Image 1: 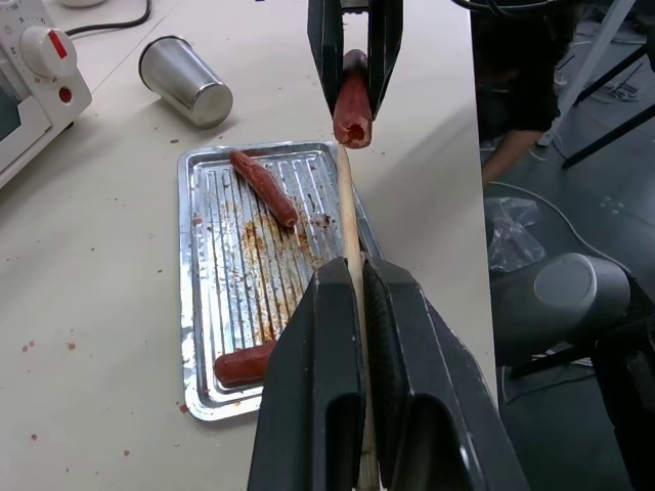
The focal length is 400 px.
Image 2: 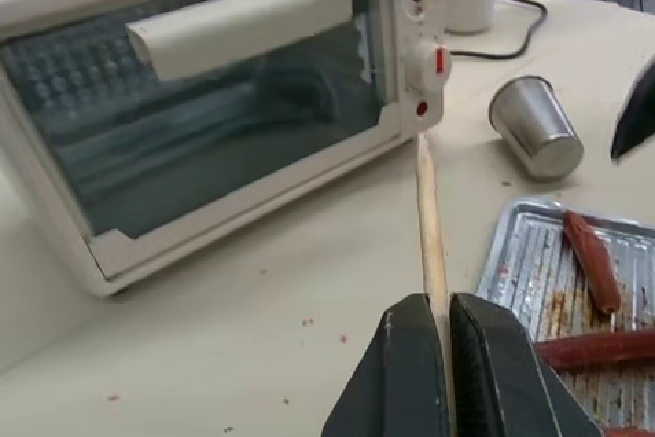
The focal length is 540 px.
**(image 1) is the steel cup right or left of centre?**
left

